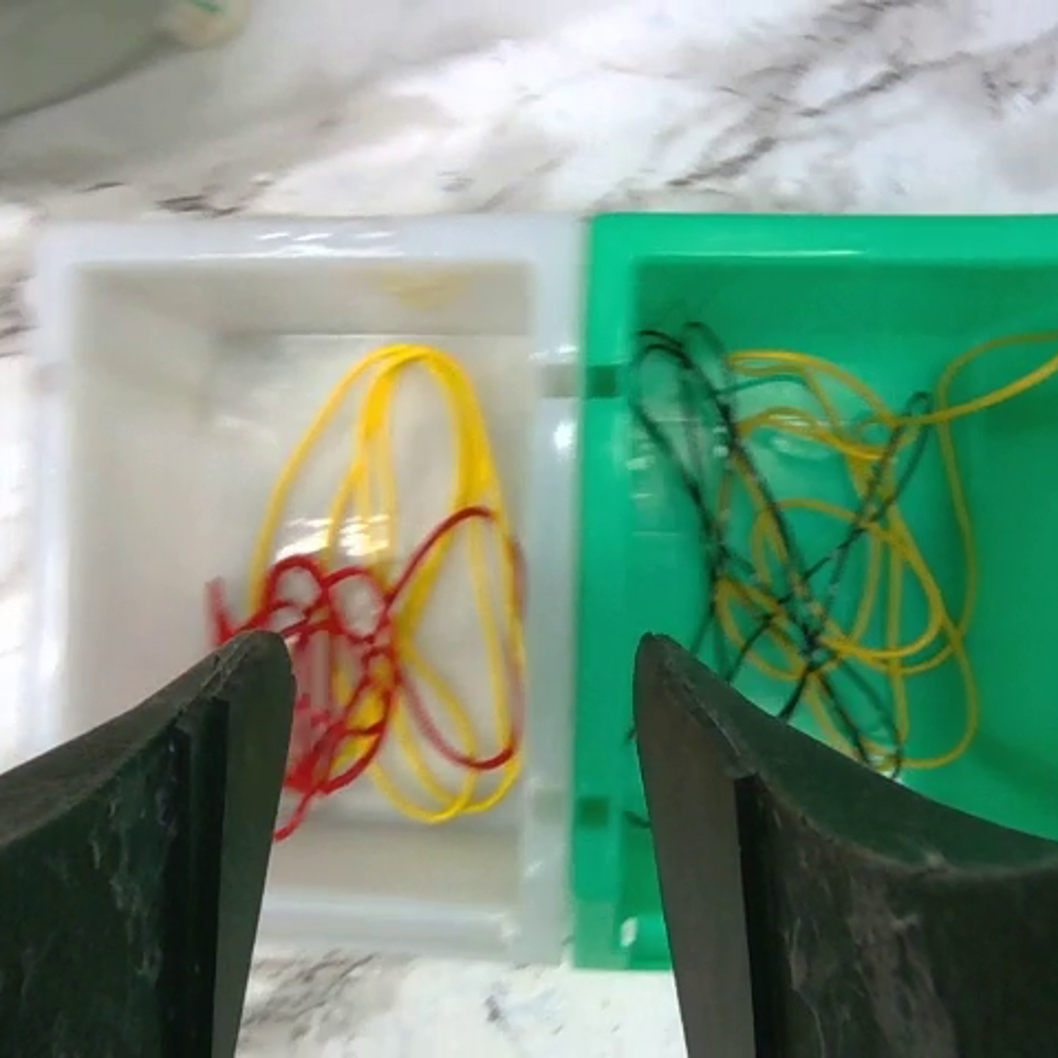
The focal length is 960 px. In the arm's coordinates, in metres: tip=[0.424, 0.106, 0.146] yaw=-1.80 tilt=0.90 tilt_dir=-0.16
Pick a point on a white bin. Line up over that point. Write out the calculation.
White bin: pixel (210, 318)
Where the gripper would land: (520, 613)
Offset right in the image ≈ -0.078 m
Offset up in the image ≈ 0.079 m
Image right, in the arm's axes = (cos(yaw), sin(yaw)) = (cos(-1.80), sin(-1.80)) = (-0.227, -0.974)
Image up, in the arm's axes = (-sin(yaw), cos(yaw)) = (0.974, -0.227)
Move = offset right * image right + offset up * image up = -0.078 * (-0.227, -0.974) + 0.079 * (0.974, -0.227) = (0.095, 0.058) m
Target = tip + move = (0.424, 0.106) + (0.095, 0.058) = (0.519, 0.164) m
Length of the move = sqrt(0.095^2 + 0.058^2) = 0.111 m
Already lined up (within 0.02 m)? 0.111 >= 0.02, so no
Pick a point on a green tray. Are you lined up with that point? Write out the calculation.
Green tray: pixel (880, 292)
Where the gripper would land: (520, 613)
Offset right in the image ≈ 0.084 m
Offset up in the image ≈ 0.072 m
Image right, in the arm's axes = (cos(yaw), sin(yaw)) = (cos(-1.80), sin(-1.80)) = (-0.227, -0.974)
Image up, in the arm's axes = (-sin(yaw), cos(yaw)) = (0.974, -0.227)
Move = offset right * image right + offset up * image up = 0.084 * (-0.227, -0.974) + 0.072 * (0.974, -0.227) = (0.051, -0.098) m
Target = tip + move = (0.424, 0.106) + (0.051, -0.098) = (0.475, 0.008) m
Length of the move = sqrt(0.051^2 + (-0.098)^2) = 0.110 m
Lined up (within 0.02 m)? 0.110 >= 0.02, so no
